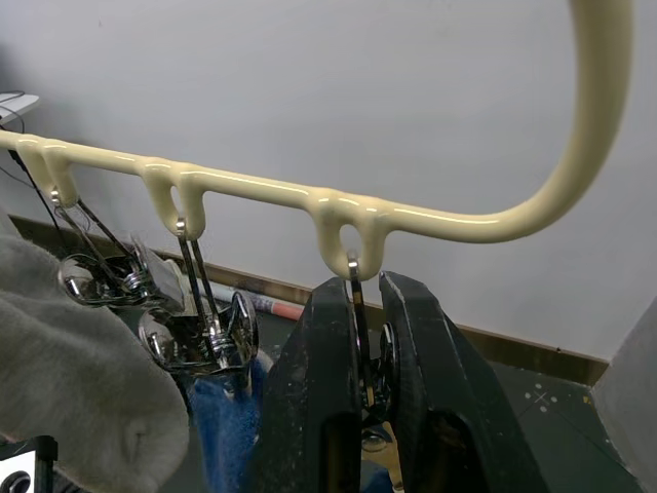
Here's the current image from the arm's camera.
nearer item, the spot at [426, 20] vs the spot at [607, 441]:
The spot at [426, 20]
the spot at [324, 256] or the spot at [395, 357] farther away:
The spot at [324, 256]
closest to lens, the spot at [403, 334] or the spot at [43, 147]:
The spot at [403, 334]
